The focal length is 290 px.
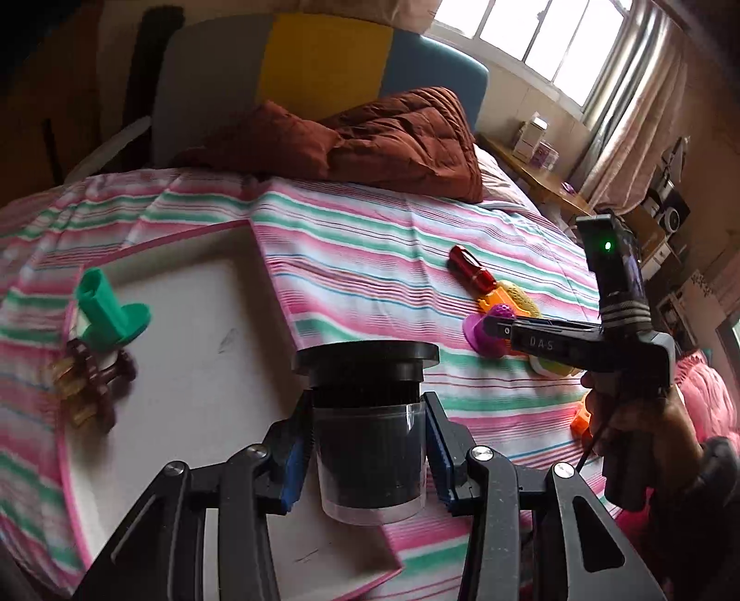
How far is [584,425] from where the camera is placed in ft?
0.745

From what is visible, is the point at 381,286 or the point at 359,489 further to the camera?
the point at 381,286

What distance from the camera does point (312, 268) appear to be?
262mm

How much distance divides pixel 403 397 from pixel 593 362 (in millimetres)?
133

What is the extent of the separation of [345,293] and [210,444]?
0.174m

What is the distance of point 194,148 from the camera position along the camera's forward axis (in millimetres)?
313

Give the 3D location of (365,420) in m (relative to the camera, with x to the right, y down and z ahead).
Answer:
(-0.001, 0.031, 0.086)

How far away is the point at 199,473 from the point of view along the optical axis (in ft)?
0.218

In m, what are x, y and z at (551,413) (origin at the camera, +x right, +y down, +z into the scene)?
(0.196, 0.096, 0.246)

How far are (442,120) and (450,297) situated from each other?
41.9 centimetres

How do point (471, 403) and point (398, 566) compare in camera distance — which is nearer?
point (398, 566)

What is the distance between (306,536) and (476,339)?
0.234m

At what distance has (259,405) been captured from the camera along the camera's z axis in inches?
6.99

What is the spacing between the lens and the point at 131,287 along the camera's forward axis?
197mm

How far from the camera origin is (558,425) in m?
0.240

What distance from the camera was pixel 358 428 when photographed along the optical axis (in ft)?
0.282

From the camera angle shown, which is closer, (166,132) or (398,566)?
(398,566)

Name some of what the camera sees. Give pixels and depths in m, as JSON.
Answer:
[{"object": "black-lidded jar", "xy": [367, 416], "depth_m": 0.086}, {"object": "white tray", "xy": [199, 370], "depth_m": 0.178}]
